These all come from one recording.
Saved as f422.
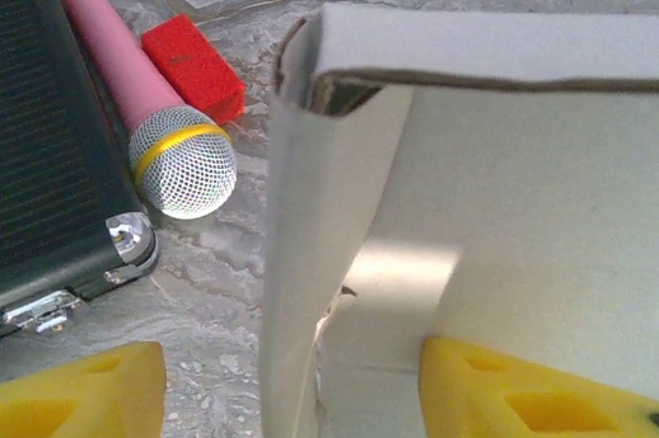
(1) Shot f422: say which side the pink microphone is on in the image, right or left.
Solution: left
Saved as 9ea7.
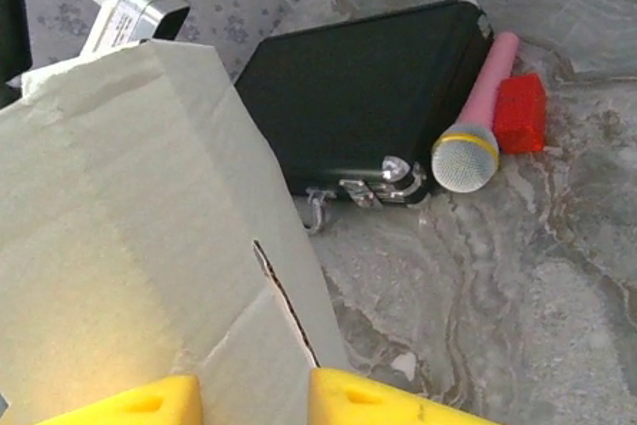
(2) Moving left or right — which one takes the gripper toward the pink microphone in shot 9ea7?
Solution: right
